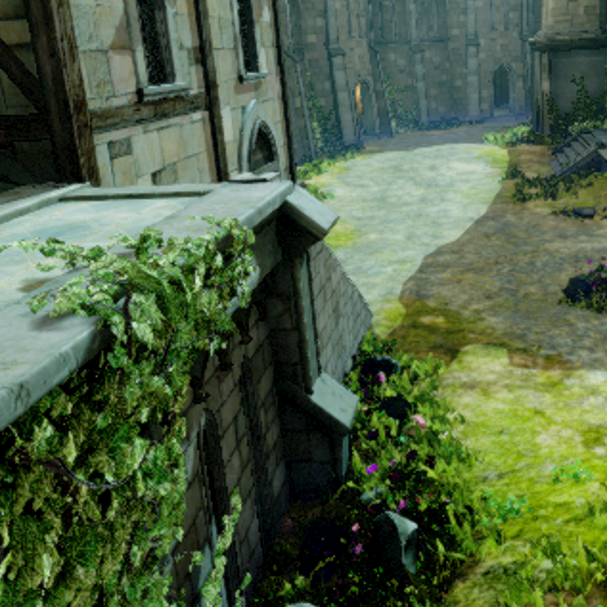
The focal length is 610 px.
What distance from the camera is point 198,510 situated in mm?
5950

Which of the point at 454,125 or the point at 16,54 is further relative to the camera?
the point at 454,125

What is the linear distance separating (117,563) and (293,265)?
3567mm

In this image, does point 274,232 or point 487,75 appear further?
point 487,75

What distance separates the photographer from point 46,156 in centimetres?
810

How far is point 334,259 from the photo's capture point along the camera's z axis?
31.1ft

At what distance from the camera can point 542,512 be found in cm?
665

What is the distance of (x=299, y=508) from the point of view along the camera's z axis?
8231mm

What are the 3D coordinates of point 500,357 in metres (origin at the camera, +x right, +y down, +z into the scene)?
(3.37, 0.86, 10.36)

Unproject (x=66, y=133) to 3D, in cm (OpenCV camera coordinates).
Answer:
(-285, -214, 771)

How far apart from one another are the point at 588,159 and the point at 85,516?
21.2m

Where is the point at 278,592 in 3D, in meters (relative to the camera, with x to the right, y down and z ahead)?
(-0.15, 2.55, 6.36)

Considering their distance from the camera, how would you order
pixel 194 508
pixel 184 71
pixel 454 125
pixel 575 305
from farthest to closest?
pixel 454 125 > pixel 575 305 > pixel 184 71 > pixel 194 508

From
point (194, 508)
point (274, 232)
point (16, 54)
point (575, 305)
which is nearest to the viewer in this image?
point (194, 508)

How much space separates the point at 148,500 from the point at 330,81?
32.0 m

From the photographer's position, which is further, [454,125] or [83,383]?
[454,125]

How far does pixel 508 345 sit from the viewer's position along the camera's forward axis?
10.7 metres

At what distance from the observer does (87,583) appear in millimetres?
3878

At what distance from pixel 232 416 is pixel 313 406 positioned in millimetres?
1356

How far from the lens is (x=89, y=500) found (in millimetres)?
3803

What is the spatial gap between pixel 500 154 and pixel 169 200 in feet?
70.7

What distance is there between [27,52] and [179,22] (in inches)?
126

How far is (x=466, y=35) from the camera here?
3850 cm
